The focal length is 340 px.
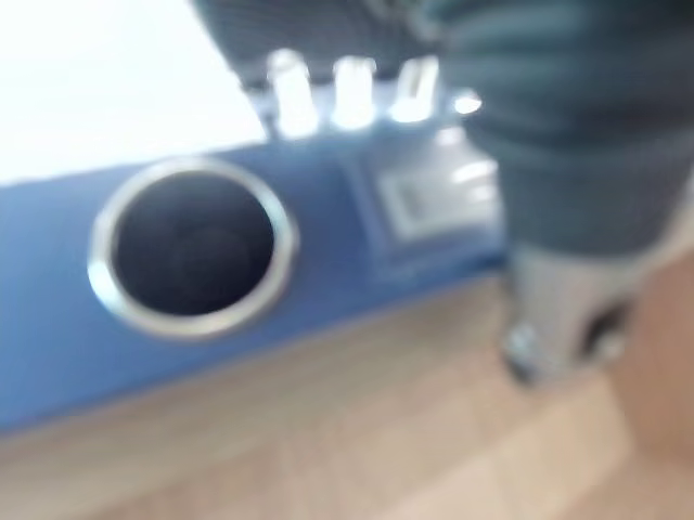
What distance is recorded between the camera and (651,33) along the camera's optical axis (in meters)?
0.055

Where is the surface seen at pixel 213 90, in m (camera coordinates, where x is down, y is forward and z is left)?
(-0.085, 0.154, 0.064)

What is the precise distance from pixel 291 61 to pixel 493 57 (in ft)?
0.177

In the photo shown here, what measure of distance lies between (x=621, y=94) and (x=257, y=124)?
11.2 centimetres

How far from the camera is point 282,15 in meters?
0.083

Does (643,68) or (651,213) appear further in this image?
(651,213)

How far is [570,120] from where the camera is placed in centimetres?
6.9

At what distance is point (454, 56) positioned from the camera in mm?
71

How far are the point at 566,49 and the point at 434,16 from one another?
0.086 feet

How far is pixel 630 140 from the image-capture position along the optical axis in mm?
68

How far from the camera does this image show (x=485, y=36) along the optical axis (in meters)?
0.066

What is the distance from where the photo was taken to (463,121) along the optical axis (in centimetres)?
8.7

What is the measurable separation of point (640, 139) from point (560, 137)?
0.57 inches

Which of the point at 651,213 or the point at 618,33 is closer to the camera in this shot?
the point at 618,33

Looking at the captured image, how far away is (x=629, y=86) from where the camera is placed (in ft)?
0.199

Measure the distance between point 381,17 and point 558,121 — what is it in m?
0.048

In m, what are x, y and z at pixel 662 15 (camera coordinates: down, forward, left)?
(-0.042, 0.053, -0.049)

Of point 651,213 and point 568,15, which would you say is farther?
point 651,213

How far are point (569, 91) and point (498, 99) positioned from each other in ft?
0.043

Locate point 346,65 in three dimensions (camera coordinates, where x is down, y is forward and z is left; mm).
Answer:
(-59, 94, 2)

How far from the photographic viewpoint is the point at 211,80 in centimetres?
15.4
